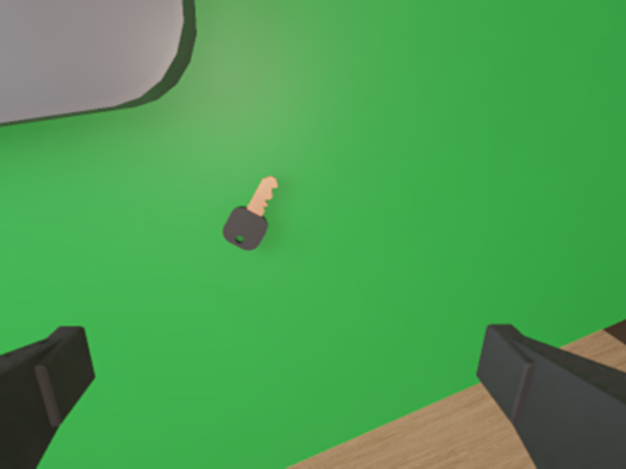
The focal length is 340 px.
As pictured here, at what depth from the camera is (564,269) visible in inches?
7.66

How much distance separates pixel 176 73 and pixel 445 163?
129 mm

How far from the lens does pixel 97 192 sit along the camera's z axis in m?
0.160

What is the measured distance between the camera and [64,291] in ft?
0.578

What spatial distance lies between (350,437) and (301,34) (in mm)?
234

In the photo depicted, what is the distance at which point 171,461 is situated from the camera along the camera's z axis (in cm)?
22.2

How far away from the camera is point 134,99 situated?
0.131 m

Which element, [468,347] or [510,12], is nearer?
[510,12]

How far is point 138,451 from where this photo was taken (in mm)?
217

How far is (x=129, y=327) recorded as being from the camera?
0.186m

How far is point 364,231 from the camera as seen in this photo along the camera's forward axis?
178 millimetres

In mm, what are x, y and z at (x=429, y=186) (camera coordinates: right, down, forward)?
(57, -24, 173)

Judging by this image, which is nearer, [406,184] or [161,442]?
[406,184]

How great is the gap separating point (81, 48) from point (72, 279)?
0.114m

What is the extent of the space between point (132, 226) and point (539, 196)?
206 millimetres

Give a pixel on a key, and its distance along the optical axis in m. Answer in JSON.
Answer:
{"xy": [249, 219], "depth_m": 0.167}

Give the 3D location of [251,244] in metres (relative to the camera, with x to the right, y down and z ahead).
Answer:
(-0.032, 0.005, 0.172)
